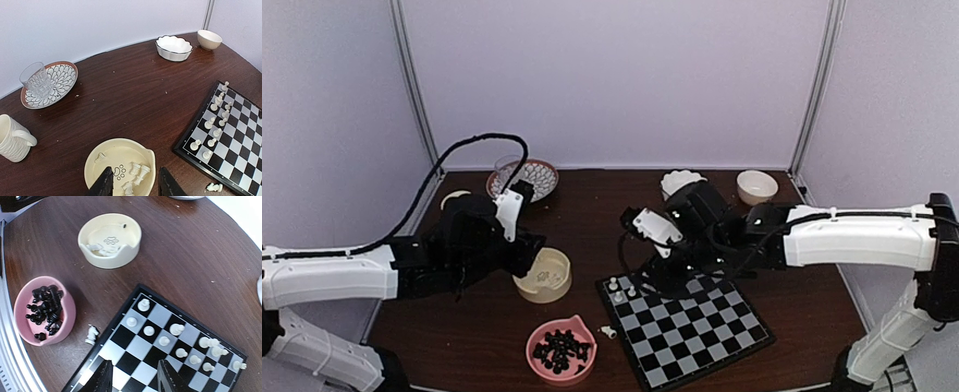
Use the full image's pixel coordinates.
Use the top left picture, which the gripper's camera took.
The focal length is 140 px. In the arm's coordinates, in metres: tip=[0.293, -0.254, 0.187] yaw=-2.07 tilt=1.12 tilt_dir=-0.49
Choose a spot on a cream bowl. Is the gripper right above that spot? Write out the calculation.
Cream bowl: pixel (92, 160)
Where the gripper would land: (136, 187)
Offset right in the picture ≈ -0.084 m
Offset up in the picture ≈ 0.046 m
Picture right, in the arm's axes = (cos(yaw), sin(yaw)) = (cos(-2.07), sin(-2.07)) = (-0.479, -0.878)
Picture up, in the arm's axes = (-sin(yaw), cos(yaw)) = (0.878, -0.479)
Move = offset right × picture right + offset up × picture up = -0.084 × (-0.479, -0.878) + 0.046 × (0.878, -0.479) = (0.081, 0.052) m
New position = tip + move = (0.293, -0.254) + (0.081, 0.052) = (0.374, -0.202) m
Distance to move = √(0.081² + 0.052²) = 0.096 m
Lined up (within 0.02 m)? 0.096 ≥ 0.02, so no
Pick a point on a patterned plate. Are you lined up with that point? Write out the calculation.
Patterned plate: pixel (62, 78)
Where the gripper would land: (136, 187)
Offset right in the picture ≈ -0.246 m
Offset up in the picture ≈ 0.299 m
Picture right, in the arm's axes = (cos(yaw), sin(yaw)) = (cos(-2.07), sin(-2.07)) = (-0.479, -0.878)
Picture up, in the arm's axes = (-sin(yaw), cos(yaw)) = (0.878, -0.479)
Move = offset right × picture right + offset up × picture up = -0.246 × (-0.479, -0.878) + 0.299 × (0.878, -0.479) = (0.380, 0.073) m
New position = tip + move = (0.293, -0.254) + (0.380, 0.073) = (0.673, -0.181) m
Distance to move = √(0.380² + 0.073²) = 0.387 m
Lined up (within 0.02 m)? 0.387 ≥ 0.02, so no
